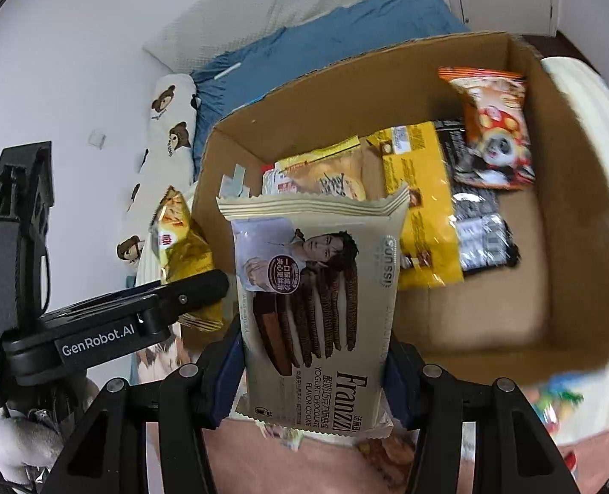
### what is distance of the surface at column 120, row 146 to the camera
The camera sees the surface at column 120, row 146 at a depth of 972 mm.

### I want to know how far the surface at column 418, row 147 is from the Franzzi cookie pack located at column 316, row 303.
The direct distance between the surface at column 418, row 147 and the Franzzi cookie pack located at column 316, row 303 works out to 189 mm.

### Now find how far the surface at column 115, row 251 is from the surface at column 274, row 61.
The actual distance between the surface at column 274, row 61 and the surface at column 115, row 251 is close to 1095 mm.

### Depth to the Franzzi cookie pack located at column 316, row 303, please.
The depth at the Franzzi cookie pack located at column 316, row 303 is 87 mm.

